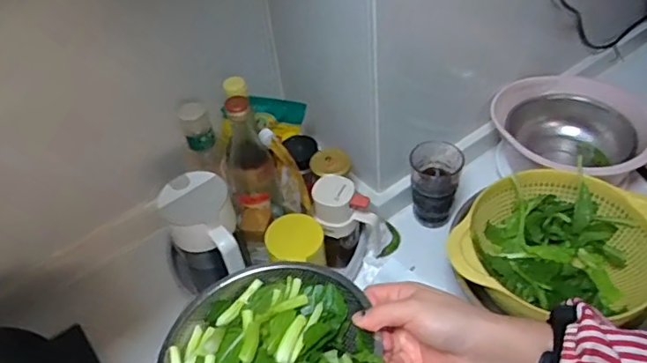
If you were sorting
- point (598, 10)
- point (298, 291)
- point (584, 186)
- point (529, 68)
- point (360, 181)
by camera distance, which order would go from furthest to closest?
1. point (598, 10)
2. point (529, 68)
3. point (360, 181)
4. point (584, 186)
5. point (298, 291)

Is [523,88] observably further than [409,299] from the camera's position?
Yes

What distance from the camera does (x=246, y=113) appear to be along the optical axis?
0.655 metres

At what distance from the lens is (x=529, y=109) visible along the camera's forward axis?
3.005ft

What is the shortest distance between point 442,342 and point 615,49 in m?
0.855

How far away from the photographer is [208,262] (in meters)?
0.680

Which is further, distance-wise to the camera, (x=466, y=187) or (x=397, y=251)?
(x=466, y=187)

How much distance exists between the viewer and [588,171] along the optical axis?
0.756 meters

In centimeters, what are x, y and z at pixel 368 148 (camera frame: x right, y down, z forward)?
(6.8, -5.0, 83.5)

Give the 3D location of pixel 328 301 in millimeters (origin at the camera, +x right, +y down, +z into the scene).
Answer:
(4, 107, 491)

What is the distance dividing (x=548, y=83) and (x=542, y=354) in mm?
587

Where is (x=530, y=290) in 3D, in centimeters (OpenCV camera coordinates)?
(26.6, 14.0, 71.2)

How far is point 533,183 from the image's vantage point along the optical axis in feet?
2.572

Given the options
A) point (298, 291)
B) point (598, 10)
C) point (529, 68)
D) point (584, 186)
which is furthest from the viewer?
point (598, 10)

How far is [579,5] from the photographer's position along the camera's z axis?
117.6cm

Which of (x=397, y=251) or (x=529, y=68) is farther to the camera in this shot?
(x=529, y=68)

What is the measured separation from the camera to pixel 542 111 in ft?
2.985

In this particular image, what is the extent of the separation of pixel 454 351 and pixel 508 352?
1.58 inches

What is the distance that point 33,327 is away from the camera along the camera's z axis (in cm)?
77.8

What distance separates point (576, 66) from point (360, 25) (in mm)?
496

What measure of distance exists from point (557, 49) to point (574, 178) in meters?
0.374

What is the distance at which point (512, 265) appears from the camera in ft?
2.425

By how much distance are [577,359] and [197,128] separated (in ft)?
1.781
